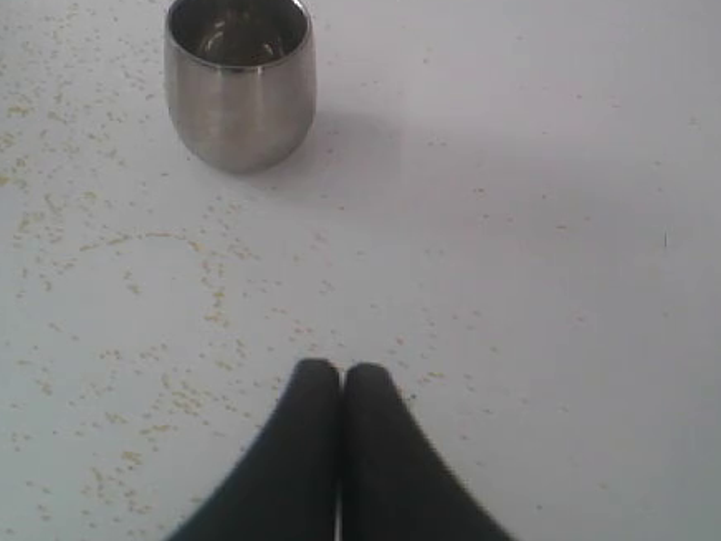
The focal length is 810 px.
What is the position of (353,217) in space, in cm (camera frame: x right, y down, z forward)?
(-0.4, -2.6, 40.6)

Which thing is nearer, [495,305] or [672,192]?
[495,305]

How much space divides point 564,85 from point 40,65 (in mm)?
303

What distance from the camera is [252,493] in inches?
3.23

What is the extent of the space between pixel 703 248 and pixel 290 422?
1.188ft

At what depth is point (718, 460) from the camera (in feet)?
1.136

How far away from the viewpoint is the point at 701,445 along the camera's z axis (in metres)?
0.350

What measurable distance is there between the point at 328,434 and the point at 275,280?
0.289 metres

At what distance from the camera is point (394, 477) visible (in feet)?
0.283

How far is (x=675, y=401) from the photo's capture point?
0.360 m

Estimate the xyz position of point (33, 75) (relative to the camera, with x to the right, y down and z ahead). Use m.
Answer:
(-0.184, -0.110, 0.449)

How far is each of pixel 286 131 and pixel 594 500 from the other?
0.212m

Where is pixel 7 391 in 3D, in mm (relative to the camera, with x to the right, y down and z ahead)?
(-145, 49, 340)

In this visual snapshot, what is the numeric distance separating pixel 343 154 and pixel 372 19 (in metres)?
0.119

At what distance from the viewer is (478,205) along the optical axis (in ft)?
1.369

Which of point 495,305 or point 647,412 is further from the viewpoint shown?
point 495,305

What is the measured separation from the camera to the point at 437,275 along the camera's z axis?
389 mm

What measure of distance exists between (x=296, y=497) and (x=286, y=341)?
0.925ft

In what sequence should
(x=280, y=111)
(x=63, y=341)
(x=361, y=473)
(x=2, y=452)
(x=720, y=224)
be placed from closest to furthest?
(x=361, y=473), (x=2, y=452), (x=63, y=341), (x=280, y=111), (x=720, y=224)

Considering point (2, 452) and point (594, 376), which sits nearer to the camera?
point (2, 452)

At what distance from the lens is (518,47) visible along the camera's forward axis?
0.494 m

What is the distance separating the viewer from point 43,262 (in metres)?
0.378

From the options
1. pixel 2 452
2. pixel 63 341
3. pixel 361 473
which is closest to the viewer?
pixel 361 473
